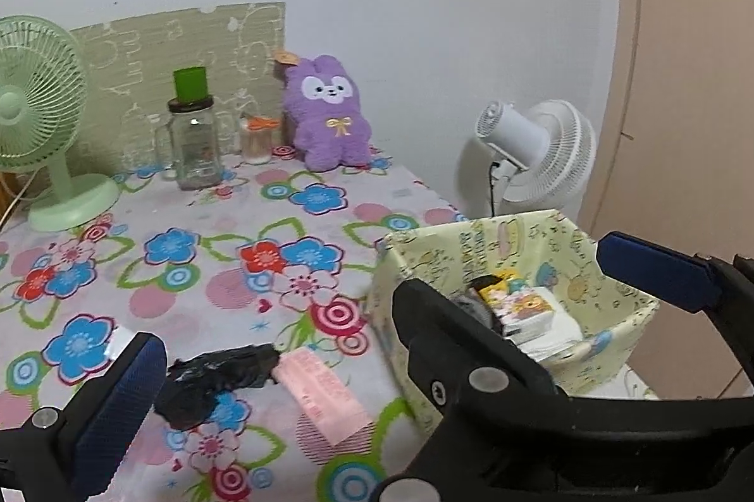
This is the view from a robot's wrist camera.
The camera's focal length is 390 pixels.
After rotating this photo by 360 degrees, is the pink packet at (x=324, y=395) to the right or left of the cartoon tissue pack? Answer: left
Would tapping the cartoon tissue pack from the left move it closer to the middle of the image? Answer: no
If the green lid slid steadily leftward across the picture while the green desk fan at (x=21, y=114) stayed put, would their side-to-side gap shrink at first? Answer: yes
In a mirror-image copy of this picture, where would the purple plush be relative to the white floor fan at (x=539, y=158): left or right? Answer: right
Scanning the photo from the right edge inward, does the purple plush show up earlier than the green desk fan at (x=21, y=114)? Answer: yes
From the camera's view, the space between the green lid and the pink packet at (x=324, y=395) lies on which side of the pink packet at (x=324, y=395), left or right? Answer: left
